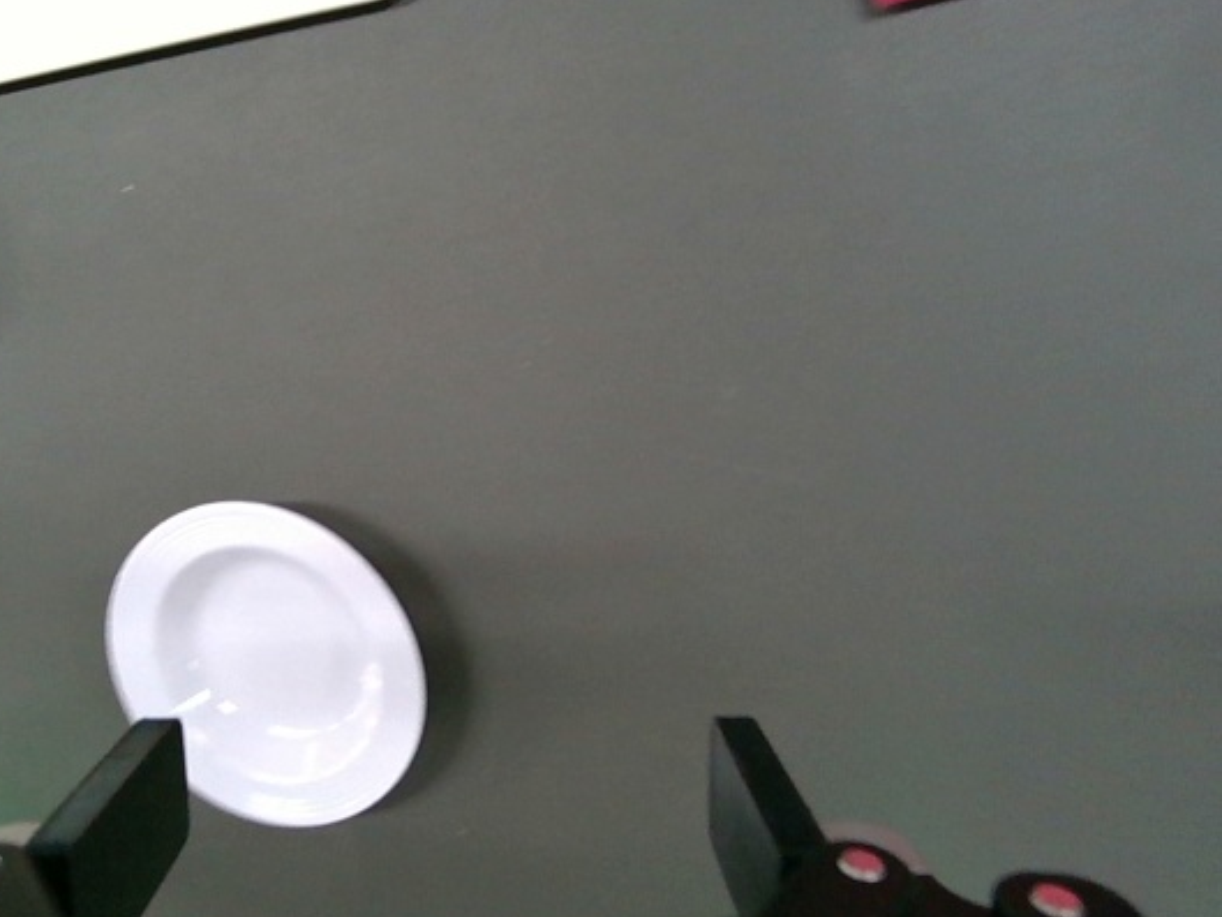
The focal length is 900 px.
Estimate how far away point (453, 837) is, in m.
0.590
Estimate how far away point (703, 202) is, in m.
0.460
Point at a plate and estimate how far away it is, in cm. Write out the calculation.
Position in the image: (269, 664)
Endpoints: (152, 529), (384, 795)
Span in pixels = sqrt((384 - 152)**2 + (795 - 529)**2) = 353 px
Physical span ~ 22.1 cm
Depth = focal length * physical span / span in pixels = 900 * 22.1 / 353 = 56.3 cm
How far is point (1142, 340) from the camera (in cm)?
42.0
